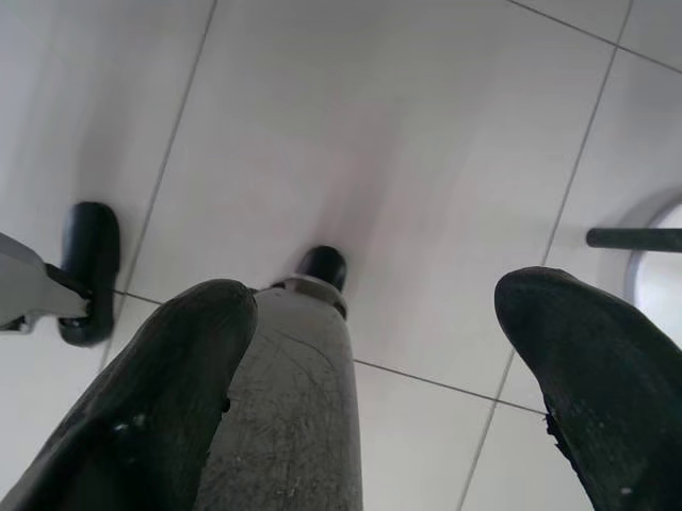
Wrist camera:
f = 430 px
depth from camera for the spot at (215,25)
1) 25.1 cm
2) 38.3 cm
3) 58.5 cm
3)

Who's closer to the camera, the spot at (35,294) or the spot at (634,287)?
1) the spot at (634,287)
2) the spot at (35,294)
2)

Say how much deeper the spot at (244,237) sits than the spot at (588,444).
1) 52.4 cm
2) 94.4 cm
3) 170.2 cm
1)

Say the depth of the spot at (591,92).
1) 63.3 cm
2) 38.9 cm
1)

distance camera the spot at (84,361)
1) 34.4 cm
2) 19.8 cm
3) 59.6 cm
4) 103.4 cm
3)

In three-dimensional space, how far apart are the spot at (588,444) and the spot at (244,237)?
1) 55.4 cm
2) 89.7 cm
1)

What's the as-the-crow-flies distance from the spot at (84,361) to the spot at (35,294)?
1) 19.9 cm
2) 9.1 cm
1)

